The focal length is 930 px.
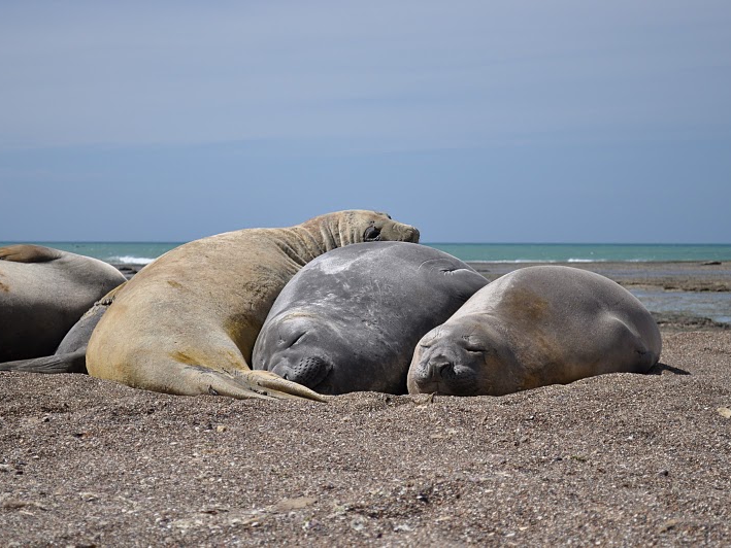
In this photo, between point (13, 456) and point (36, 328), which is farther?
point (36, 328)

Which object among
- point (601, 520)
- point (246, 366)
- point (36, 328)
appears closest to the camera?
point (601, 520)

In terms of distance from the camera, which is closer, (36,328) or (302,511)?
(302,511)

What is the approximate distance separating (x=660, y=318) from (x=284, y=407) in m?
10.2

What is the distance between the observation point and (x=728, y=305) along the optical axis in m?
17.6

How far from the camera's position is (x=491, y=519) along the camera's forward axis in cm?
328

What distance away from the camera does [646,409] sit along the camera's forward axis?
5.20m

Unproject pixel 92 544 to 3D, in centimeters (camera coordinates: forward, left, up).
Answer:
(304, 90, -89)

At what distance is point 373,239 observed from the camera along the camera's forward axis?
28.6 feet

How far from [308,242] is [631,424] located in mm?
4363

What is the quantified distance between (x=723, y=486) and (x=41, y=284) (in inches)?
266

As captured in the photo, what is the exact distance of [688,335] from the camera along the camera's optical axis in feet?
34.6

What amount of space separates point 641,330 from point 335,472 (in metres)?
3.80

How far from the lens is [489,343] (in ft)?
19.7

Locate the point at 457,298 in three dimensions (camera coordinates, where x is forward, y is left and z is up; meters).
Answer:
(7.07, -0.70, -0.18)

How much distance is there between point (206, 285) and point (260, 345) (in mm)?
804

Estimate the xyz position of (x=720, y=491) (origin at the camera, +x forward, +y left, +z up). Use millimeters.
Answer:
(3677, -1394, -857)

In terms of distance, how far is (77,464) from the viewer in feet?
13.4

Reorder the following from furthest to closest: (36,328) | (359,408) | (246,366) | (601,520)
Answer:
(36,328), (246,366), (359,408), (601,520)

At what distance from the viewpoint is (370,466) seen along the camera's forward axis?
4032 mm

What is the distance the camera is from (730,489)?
3721 mm

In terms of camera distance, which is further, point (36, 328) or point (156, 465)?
point (36, 328)

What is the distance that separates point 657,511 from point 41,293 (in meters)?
6.70
